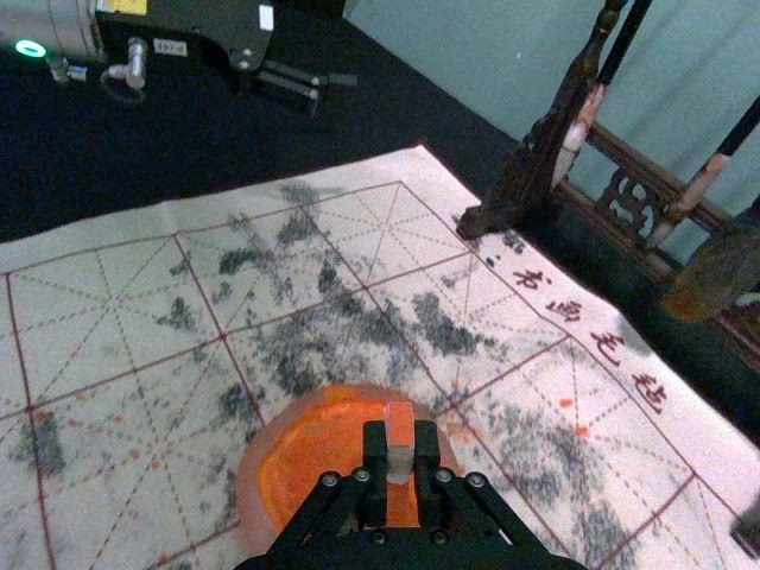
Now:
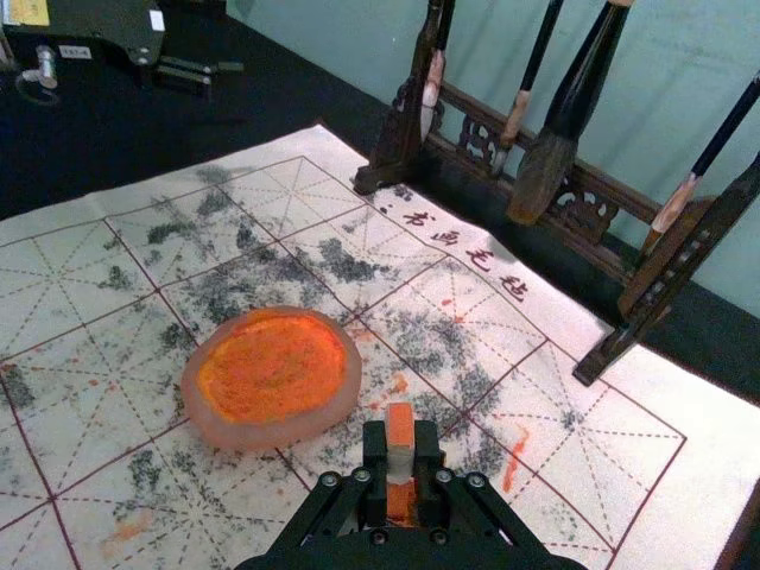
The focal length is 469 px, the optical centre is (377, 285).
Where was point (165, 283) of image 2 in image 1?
[233, 328]
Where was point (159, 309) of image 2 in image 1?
[222, 362]
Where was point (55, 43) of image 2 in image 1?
[149, 35]
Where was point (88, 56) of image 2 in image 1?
[184, 53]
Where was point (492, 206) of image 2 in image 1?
[620, 272]
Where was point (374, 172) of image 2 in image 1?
[485, 215]
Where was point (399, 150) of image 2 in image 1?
[519, 193]
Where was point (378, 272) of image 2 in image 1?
[481, 346]
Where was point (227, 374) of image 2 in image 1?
[294, 473]
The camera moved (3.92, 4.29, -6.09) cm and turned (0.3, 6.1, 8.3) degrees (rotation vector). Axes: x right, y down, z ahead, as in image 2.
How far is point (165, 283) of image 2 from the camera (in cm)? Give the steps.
In image 1: (233, 328)
Lens distortion: small
Without the rotation = (233, 328) rotated by (-0.3, -6.1, -8.3) degrees = (185, 357)
Disparity in y = 357 - 283 = 74 px
Pixels from centre = 357 - 285 = 72 px
Depth = (focal length * move down - pixels from centre * move ahead) / disparity = (469 * 4.29 - 72 * (-6.09)) / 74 = (2012.01 - (-438.48)) / 74 = 2450.49 / 74 = 33.1 cm
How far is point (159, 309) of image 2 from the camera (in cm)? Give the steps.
In image 1: (222, 362)
Lens distortion: small
Without the rotation = (222, 362) rotated by (-0.3, -6.1, -8.3) degrees = (178, 394)
Disparity in y = 394 - 309 = 85 px
Pixels from centre = 394 - 285 = 109 px
Depth = (focal length * move down - pixels from centre * move ahead) / disparity = (469 * 4.29 - 109 * (-6.09)) / 85 = (2012.01 - (-663.81)) / 85 = 2675.82 / 85 = 31.5 cm
